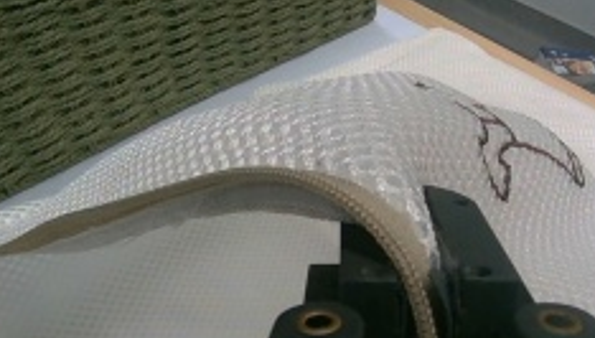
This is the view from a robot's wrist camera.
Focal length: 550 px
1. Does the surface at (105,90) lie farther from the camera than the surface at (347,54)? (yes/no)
no
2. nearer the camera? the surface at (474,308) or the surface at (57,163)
the surface at (474,308)
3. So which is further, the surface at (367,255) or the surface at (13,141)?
the surface at (13,141)
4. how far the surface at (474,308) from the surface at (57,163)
12.4 inches
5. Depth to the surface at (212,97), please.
15.7 inches
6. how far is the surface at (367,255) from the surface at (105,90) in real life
11.3 inches
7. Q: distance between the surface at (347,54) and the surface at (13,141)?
9.5 inches
